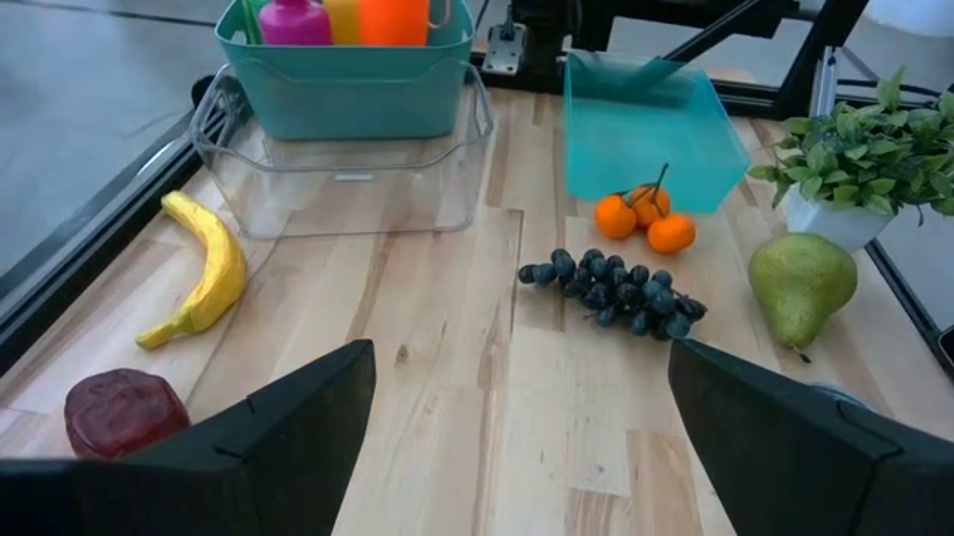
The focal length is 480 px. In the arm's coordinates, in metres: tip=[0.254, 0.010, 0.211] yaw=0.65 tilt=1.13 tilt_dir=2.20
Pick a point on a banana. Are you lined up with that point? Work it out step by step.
Banana: at (219, 288)
Where the gripper would land if it went straight down: below the image
Offset right in the image ≈ -0.209 m
Offset up in the image ≈ 0.195 m
Image right, in the arm's axes = (cos(yaw), sin(yaw)) = (cos(0.65), sin(0.65)) = (0.796, 0.605)
Image up, in the arm's axes = (-sin(yaw), cos(yaw)) = (-0.605, 0.796)
Move = offset right * image right + offset up * image up = -0.209 * (0.796, 0.605) + 0.195 * (-0.605, 0.796) = (-0.284, 0.029) m
Goal = tip + move = (0.254, 0.010) + (-0.284, 0.029) = (-0.030, 0.039) m
Length of the move = sqrt((-0.284)^2 + 0.029^2) = 0.285 m
Lined up (within 0.02 m)? 0.285 >= 0.02, so no
